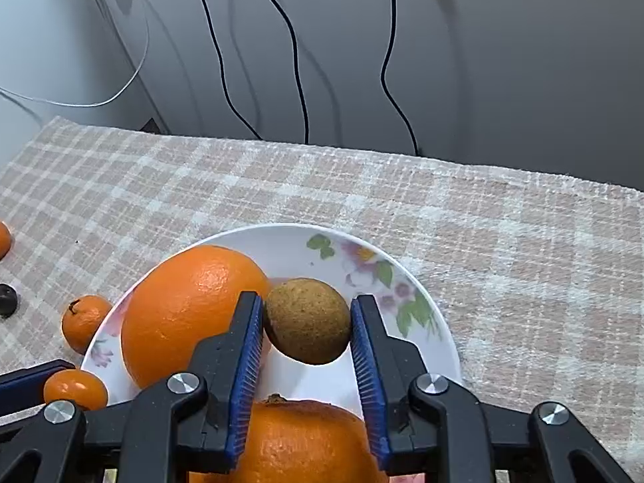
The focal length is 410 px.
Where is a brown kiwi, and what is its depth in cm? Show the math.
Pixel: (307, 317)
Endpoints: (308, 278), (308, 363)
Size in the image = 363 - 278 = 85 px
Real size ≈ 2.5 cm
Distance from the camera = focal length · real size / size in the image = 410 · 2.5 / 85 = 12.1 cm
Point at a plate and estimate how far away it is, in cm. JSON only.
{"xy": [355, 266], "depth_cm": 18.9}
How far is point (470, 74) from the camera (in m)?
0.384
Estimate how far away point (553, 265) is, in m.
0.189
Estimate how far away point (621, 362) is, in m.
0.141
